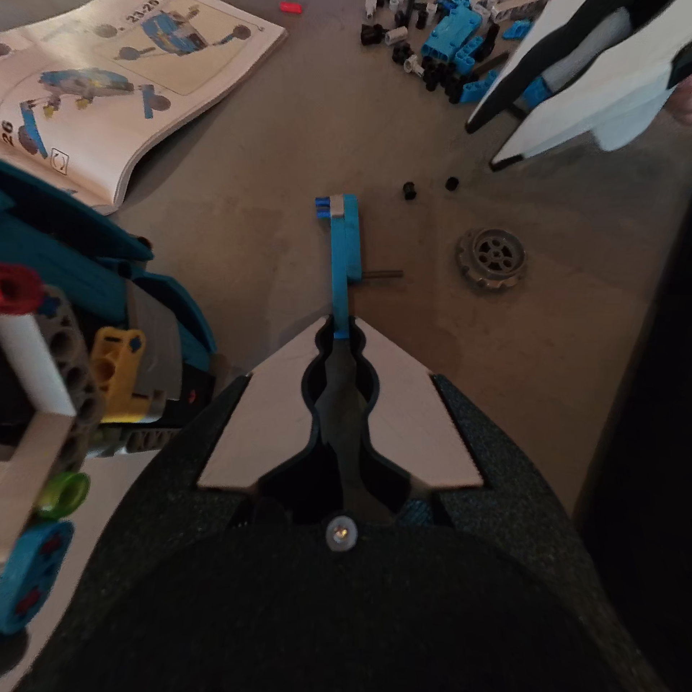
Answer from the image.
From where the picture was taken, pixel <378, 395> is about 8.7cm away.
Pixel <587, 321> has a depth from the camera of 17.0cm.
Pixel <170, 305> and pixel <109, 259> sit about 3.2cm from each other.
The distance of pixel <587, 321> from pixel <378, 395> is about 15.8cm.
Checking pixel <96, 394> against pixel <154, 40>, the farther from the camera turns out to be pixel <154, 40>.
